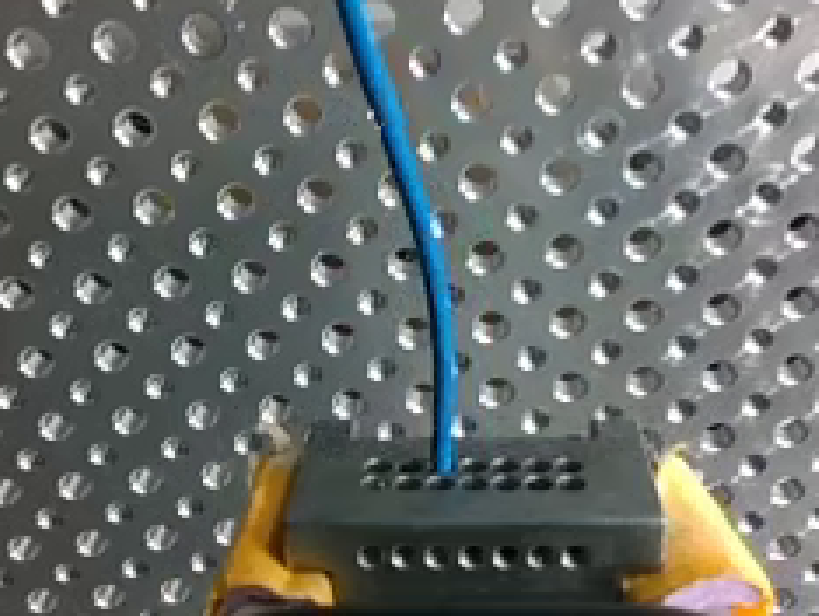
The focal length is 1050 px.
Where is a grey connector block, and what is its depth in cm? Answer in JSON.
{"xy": [526, 530], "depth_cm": 11.6}
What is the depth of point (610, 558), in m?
0.117
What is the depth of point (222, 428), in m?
0.290
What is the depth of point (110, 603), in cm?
32.0
